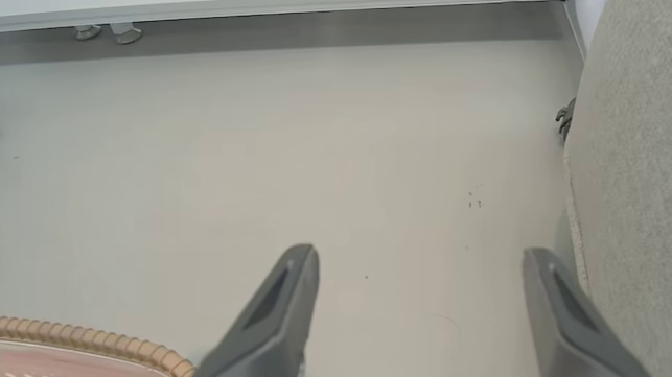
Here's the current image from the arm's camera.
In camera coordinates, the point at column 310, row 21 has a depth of 28.1 inches.
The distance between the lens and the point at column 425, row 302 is 16.0 inches.
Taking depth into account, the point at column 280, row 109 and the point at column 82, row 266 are 10.1 inches apart.
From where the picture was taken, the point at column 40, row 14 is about 26.4 inches away.
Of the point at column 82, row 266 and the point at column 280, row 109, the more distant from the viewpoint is the point at column 280, row 109.
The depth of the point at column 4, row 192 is 23.2 inches.
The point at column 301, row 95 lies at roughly 24.0 inches from the camera.
